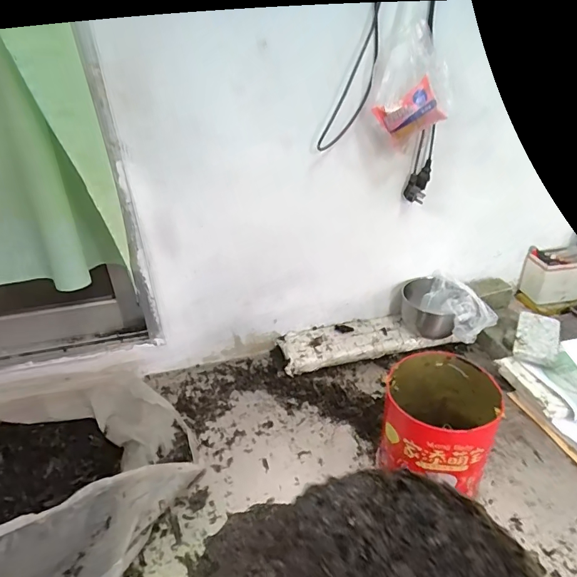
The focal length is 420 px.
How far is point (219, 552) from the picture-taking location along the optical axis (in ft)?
1.788

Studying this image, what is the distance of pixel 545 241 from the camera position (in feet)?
3.482

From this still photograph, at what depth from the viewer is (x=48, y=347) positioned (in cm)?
91.6

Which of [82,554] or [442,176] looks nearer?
[82,554]

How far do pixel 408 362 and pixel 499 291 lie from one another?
45.3cm

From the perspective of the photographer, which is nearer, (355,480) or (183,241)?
(355,480)

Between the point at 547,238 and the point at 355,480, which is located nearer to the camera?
the point at 355,480

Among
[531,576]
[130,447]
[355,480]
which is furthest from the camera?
[130,447]

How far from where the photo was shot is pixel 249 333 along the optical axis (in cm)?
98.5

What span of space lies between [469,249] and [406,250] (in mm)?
171

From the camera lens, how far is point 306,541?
265 mm

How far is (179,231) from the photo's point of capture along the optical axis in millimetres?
875

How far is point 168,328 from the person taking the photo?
0.932m

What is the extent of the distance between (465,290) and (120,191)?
2.455 feet

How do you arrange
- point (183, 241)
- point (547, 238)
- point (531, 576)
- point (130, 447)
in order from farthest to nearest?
point (547, 238) → point (183, 241) → point (130, 447) → point (531, 576)

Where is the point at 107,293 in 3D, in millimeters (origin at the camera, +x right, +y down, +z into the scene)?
(-383, 11, 897)

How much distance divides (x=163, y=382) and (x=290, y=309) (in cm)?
32.6

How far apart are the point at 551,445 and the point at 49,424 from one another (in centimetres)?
98.4

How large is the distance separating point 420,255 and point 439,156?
22.8 cm

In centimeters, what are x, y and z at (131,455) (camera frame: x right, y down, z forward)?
(-29.0, 30.8, 78.2)

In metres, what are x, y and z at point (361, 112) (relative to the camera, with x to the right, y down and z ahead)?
(0.137, -0.332, 0.800)

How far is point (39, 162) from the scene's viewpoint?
689mm

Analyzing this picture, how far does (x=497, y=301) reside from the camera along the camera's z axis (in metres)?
1.046
